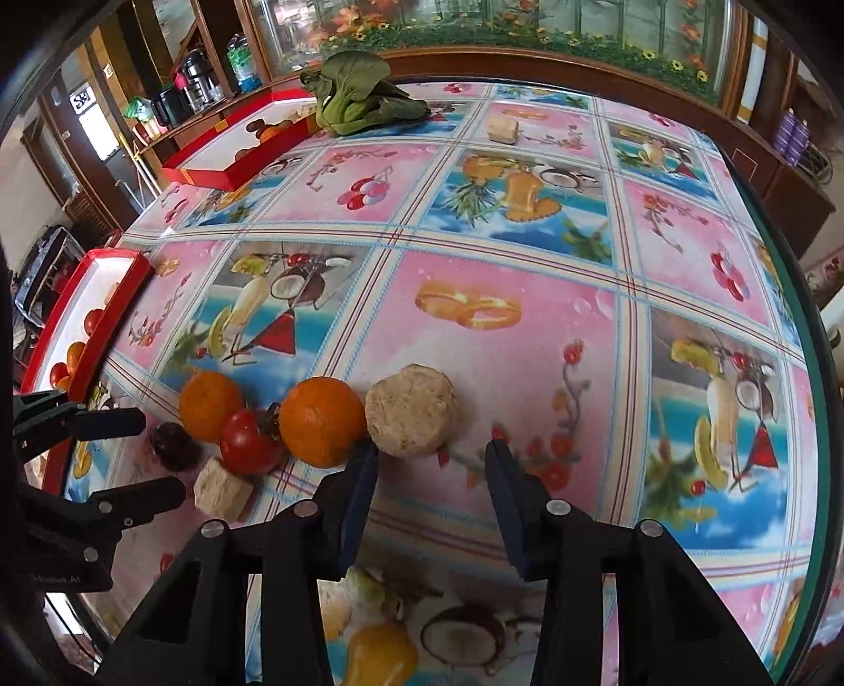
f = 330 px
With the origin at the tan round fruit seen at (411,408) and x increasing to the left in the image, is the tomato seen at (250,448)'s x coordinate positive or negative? positive
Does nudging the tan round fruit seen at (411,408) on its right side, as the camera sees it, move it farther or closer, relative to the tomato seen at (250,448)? closer
